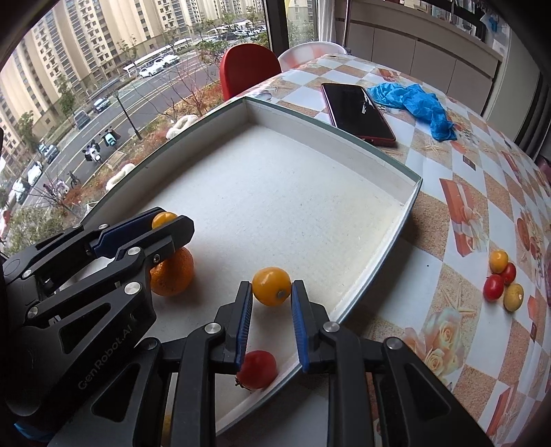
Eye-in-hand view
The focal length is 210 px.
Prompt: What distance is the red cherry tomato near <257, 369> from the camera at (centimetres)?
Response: about 9.2 cm

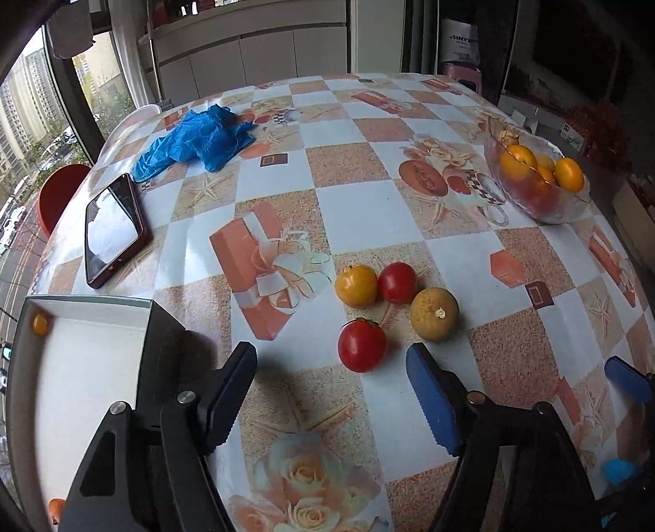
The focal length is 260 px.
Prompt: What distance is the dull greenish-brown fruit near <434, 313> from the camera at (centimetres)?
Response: about 10.9 cm

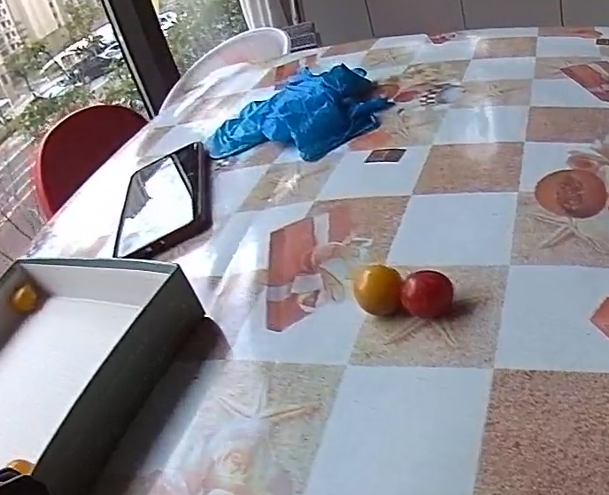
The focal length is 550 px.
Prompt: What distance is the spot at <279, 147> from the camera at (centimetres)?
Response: about 44.8 cm

